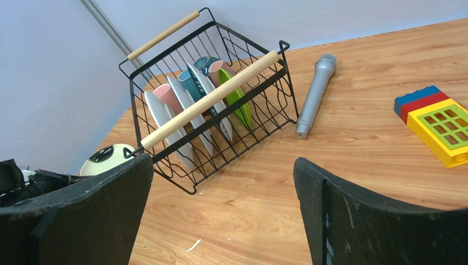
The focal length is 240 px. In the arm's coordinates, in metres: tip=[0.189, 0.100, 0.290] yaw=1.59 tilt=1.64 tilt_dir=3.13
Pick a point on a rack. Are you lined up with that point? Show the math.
Rack: pixel (209, 99)
Going straight down, the gripper lands: below the image
Offset right in the image ~ -0.068 m
Offset up in the image ~ 0.193 m
Image right, in the arm's axes = (cos(yaw), sin(yaw)) = (cos(1.59), sin(1.59)) = (-0.019, 1.000)
Image up, in the arm's axes = (-sin(yaw), cos(yaw)) = (-1.000, -0.019)
Move = offset right * image right + offset up * image up = -0.068 * (-0.019, 1.000) + 0.193 * (-1.000, -0.019) = (-0.192, -0.072) m
New position = tip + move = (0.189, 0.100) + (-0.192, -0.072) = (-0.003, 0.028) m
Length of the move = sqrt((-0.192)**2 + (-0.072)**2) = 0.205 m
Lined up (within 0.02 m)? 0.205 >= 0.02, so no
